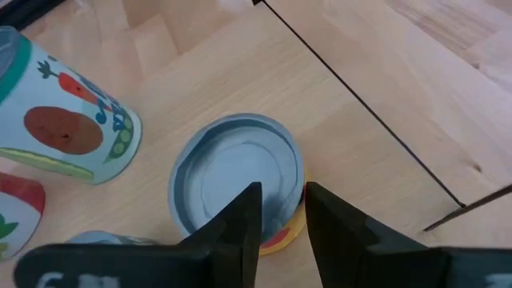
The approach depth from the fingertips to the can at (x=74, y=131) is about 4.4 centimetres.
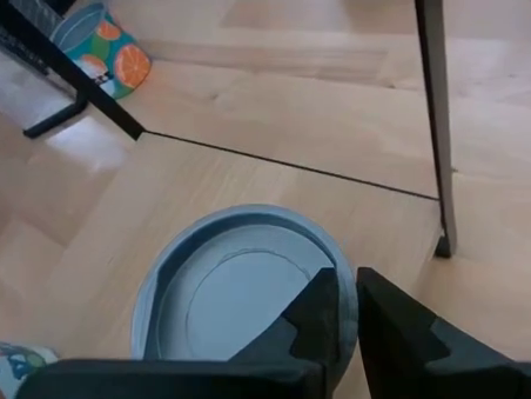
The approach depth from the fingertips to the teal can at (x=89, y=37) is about 25.2 centimetres.
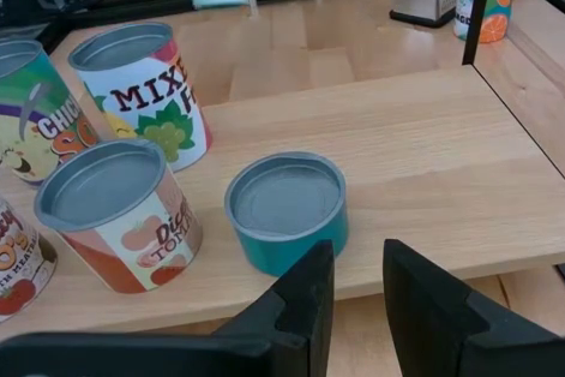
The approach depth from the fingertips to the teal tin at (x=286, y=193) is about 10.3 centimetres.
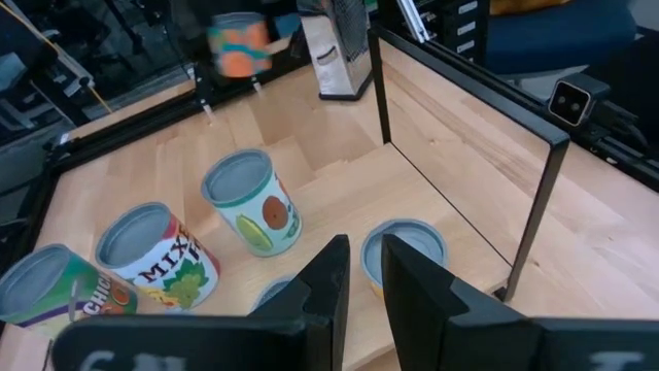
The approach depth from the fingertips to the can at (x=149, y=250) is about 12.5 centimetres.
